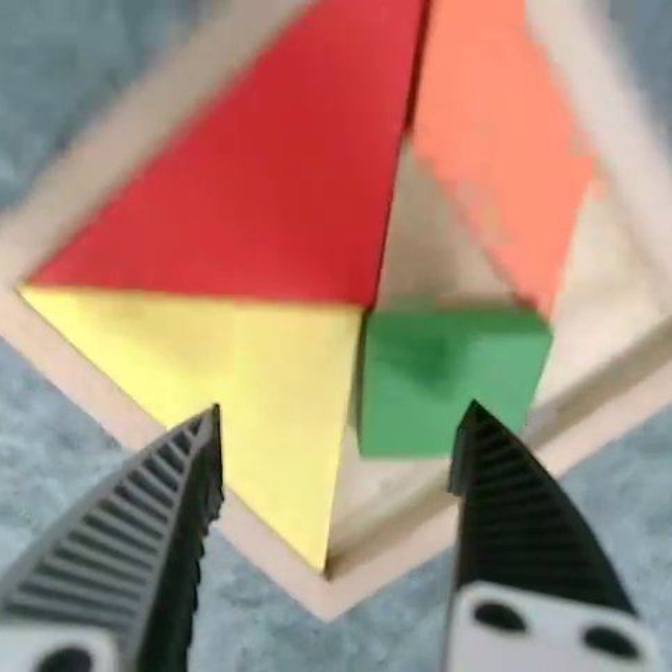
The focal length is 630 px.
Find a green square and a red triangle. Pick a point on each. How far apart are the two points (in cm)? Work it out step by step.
Green square: pixel (433, 360), depth: about 13.0 cm
Red triangle: pixel (265, 202), depth: about 11.9 cm
Gap in the image plane: about 4.6 cm
Depth gap = 13.0 - 11.9 = 1.1 cm
Straight-line distance = sqrt(gap in the image plane^2 + depth gap^2) = sqrt(4.6^2 + 1.1^2) = 4.7 cm
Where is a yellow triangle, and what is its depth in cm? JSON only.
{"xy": [275, 363], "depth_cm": 13.5}
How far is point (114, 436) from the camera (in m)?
0.14
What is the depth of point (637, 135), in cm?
11.8
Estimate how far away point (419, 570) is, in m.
0.17
